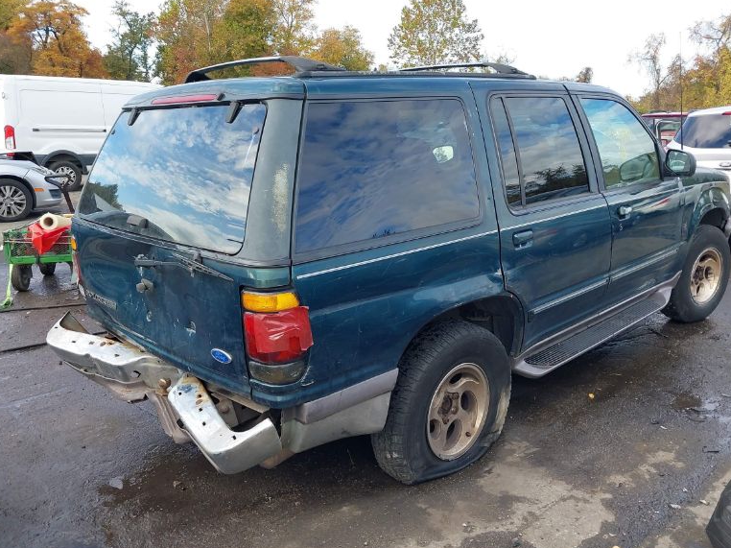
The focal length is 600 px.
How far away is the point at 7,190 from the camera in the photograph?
33.6 feet

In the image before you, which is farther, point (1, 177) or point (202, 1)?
point (202, 1)

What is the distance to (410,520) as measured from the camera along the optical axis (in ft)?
9.15

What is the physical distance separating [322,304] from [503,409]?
1.42 metres

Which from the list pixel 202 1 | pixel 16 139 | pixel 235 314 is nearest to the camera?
pixel 235 314

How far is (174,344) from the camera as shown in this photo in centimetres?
273

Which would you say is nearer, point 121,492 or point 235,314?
point 235,314

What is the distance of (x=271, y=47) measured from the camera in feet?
129

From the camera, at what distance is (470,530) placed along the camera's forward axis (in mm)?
2712

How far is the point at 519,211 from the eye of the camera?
318 cm

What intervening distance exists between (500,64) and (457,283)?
1.73 m

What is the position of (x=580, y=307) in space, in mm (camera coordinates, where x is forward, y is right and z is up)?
(3721, 1342, -209)

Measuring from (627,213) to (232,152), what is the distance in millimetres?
2650

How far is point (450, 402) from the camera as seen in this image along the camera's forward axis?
3066mm

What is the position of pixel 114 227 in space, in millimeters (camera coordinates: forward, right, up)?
(2968, -1227, 226)

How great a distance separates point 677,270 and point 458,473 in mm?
2700

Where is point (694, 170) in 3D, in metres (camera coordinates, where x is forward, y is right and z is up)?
(4.35, 2.41, 0.76)

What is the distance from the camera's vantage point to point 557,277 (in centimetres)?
341

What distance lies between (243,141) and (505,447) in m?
2.20

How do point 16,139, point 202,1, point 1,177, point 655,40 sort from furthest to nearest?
1. point 202,1
2. point 655,40
3. point 16,139
4. point 1,177

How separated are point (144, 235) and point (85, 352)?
74 centimetres

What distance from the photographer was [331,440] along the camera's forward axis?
2.63 metres

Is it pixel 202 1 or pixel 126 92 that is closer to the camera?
pixel 126 92
